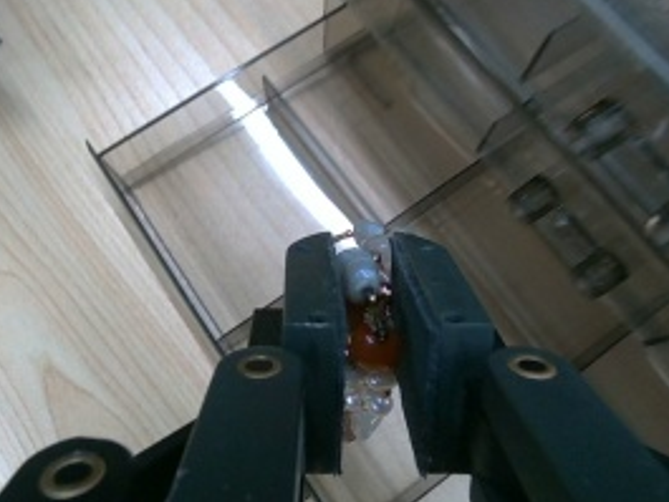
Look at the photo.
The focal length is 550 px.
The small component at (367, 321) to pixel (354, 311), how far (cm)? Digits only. 0.3
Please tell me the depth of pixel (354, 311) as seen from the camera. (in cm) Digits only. 9.6
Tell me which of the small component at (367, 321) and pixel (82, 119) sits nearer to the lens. small component at (367, 321)
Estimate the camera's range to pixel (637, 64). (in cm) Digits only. 10.6
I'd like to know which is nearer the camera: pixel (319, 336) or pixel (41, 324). pixel (319, 336)
